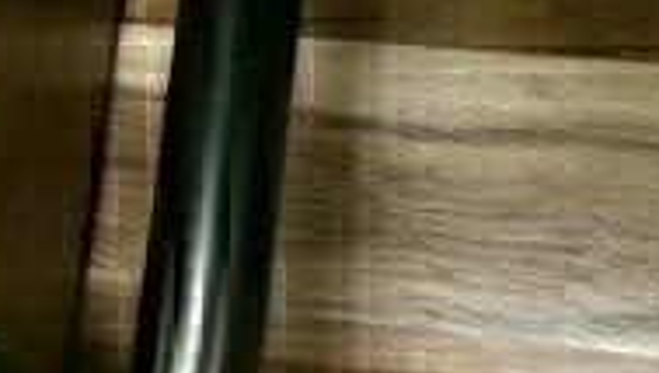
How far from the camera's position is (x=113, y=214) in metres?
0.263

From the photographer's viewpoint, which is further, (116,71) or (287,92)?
(116,71)

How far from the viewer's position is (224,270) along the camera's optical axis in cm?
18.5

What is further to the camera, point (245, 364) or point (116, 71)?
point (116, 71)

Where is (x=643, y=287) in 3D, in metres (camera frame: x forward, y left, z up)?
(0.233, -0.069, -0.022)

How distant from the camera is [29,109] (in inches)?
9.07

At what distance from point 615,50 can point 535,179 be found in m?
0.035

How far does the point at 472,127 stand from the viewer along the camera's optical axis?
24.5 centimetres

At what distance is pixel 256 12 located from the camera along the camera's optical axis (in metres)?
0.188

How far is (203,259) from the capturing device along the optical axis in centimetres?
18.5

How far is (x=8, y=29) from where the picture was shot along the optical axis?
0.219m

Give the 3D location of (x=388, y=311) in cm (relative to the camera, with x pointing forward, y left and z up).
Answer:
(24.6, -1.4, -2.8)

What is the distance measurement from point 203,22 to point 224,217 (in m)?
0.034

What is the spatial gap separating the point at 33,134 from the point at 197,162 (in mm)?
60

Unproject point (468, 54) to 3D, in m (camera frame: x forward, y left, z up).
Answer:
(0.246, -0.032, 0.031)

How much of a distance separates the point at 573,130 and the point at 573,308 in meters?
0.039

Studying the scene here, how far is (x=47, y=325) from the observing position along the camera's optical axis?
24.6 centimetres

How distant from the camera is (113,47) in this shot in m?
0.265

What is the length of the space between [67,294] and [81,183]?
0.99 inches

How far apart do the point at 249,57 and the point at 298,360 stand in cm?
8.8
